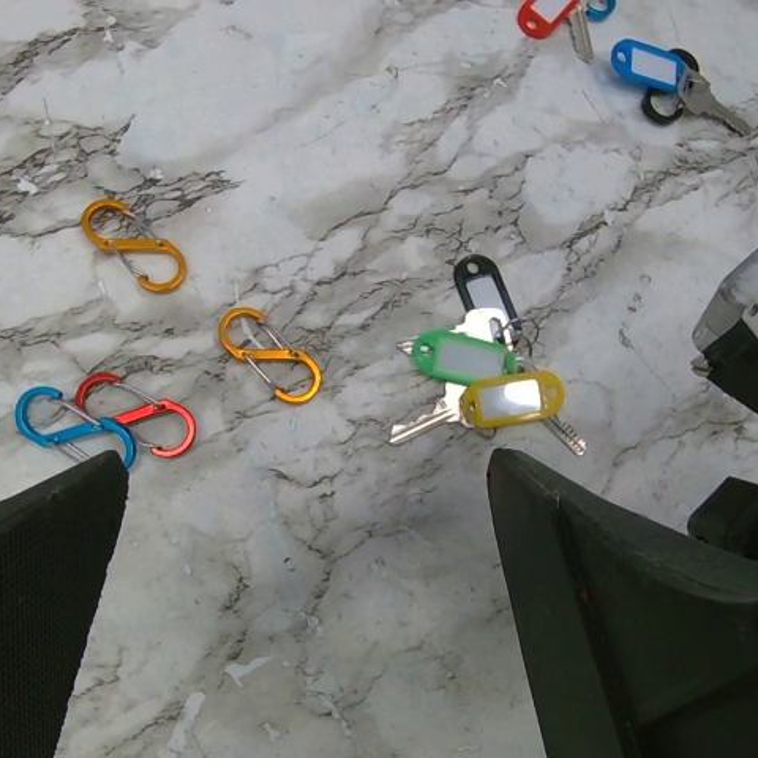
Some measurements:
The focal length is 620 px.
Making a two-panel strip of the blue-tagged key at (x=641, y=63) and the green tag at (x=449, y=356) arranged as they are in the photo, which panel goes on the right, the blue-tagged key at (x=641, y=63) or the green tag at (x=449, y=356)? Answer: the blue-tagged key
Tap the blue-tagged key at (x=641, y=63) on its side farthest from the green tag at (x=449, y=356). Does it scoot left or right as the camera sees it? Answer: left
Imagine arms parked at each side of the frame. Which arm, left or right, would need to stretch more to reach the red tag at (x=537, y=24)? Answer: left
